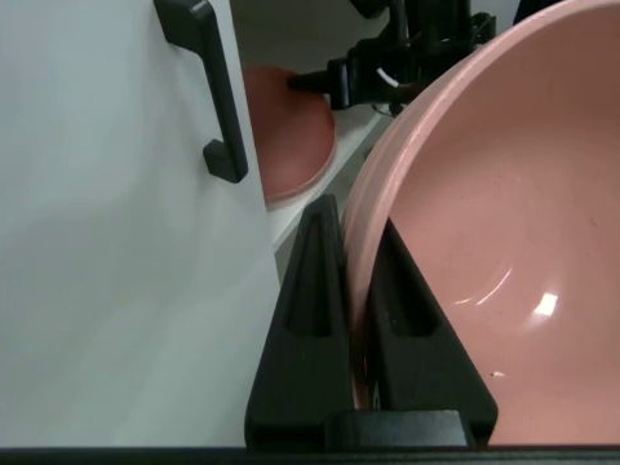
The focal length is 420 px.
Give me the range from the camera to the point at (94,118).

16.7 centimeters.

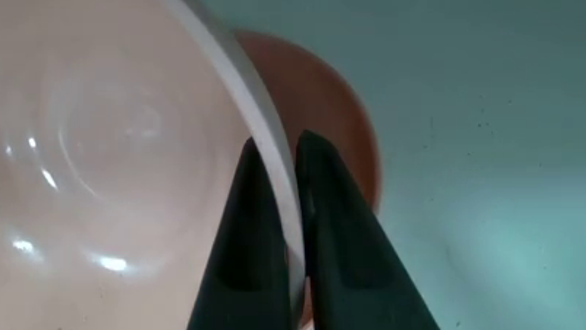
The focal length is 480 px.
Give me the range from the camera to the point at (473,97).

19.2 centimeters.

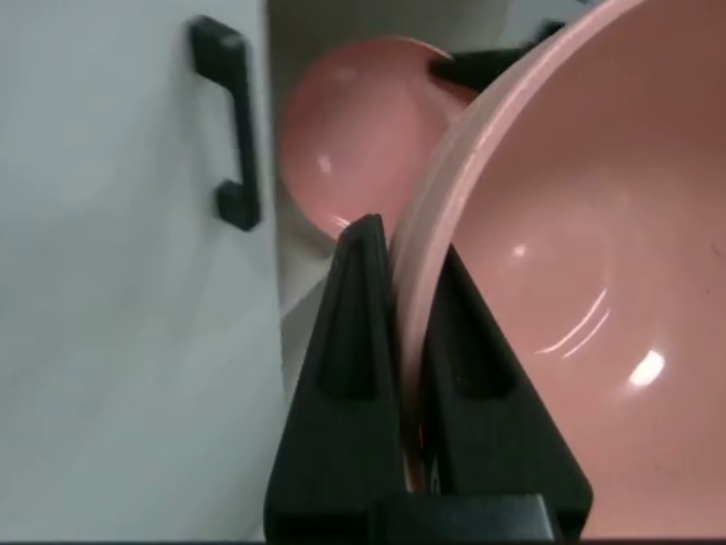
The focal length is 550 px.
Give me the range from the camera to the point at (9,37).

14.9 centimeters.

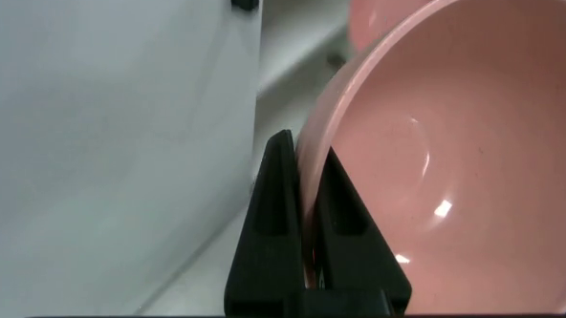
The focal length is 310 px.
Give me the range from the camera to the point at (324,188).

9.3 centimeters.

